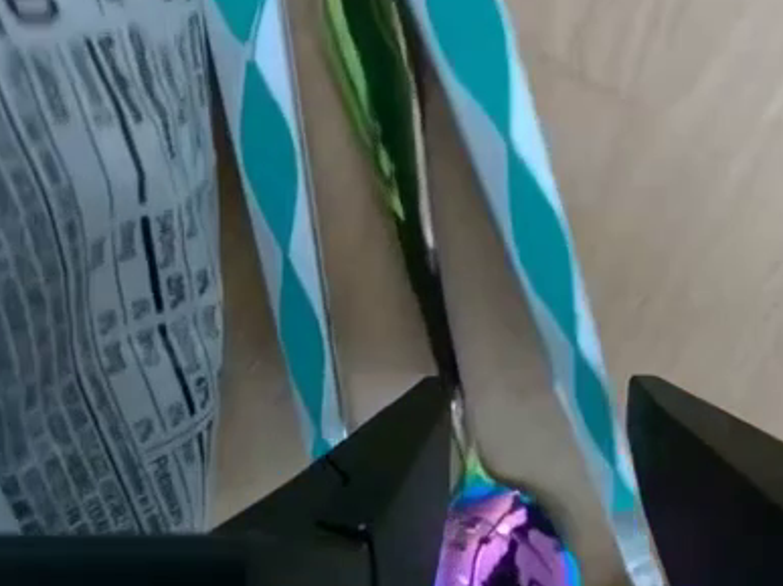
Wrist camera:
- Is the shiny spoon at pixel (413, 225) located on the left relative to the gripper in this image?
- yes
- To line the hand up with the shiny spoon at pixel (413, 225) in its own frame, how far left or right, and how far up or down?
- Go 2.1 centimetres left and 2.7 centimetres up.
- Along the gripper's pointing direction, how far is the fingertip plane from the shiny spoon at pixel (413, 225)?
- Around 1.1 centimetres to go.
